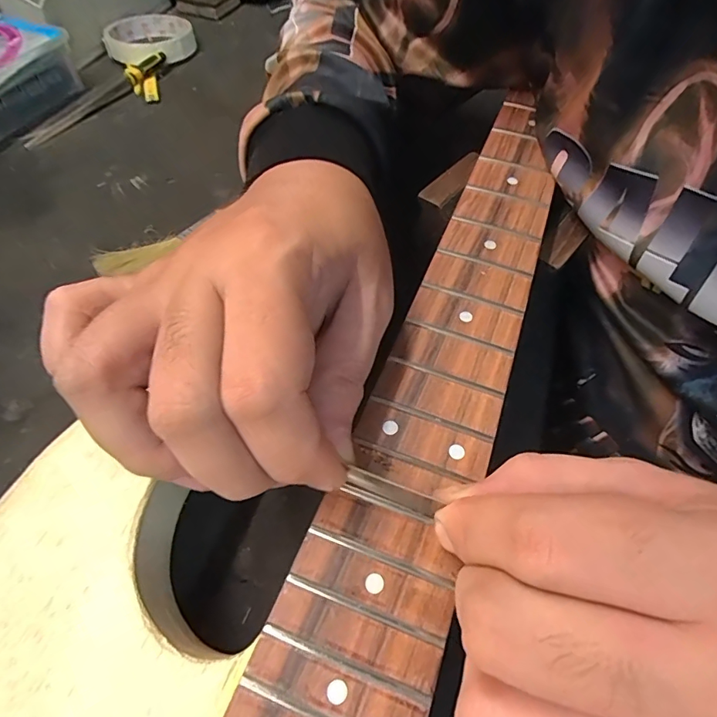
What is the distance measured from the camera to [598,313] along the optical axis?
0.930 feet

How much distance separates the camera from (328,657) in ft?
0.46

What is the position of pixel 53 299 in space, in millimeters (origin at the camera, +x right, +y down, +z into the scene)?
(-102, -20, 159)

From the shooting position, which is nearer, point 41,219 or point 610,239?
point 610,239

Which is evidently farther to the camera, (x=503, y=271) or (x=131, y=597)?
(x=503, y=271)

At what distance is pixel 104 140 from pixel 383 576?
0.43 metres

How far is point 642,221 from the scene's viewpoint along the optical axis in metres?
0.22

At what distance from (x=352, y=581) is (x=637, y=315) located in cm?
22.6

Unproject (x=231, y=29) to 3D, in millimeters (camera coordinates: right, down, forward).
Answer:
(-147, -382, 537)

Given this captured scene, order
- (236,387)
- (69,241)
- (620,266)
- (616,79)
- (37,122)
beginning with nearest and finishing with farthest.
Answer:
(236,387)
(616,79)
(620,266)
(69,241)
(37,122)

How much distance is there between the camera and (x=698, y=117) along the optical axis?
7.52 inches

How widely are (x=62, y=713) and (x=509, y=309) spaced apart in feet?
0.70

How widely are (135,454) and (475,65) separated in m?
0.29

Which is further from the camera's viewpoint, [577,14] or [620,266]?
[620,266]

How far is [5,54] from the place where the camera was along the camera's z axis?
391 mm

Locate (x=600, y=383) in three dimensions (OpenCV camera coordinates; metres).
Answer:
(0.162, 0.017, 0.297)

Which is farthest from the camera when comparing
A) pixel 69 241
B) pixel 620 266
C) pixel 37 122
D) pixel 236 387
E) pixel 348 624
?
pixel 37 122

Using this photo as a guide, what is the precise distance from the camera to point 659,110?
19.9cm

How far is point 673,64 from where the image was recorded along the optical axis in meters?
0.18

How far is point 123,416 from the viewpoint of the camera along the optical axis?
0.456ft

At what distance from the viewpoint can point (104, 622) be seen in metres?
0.15

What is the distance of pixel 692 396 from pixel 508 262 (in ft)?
0.44

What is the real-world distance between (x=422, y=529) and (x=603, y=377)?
20.1 cm
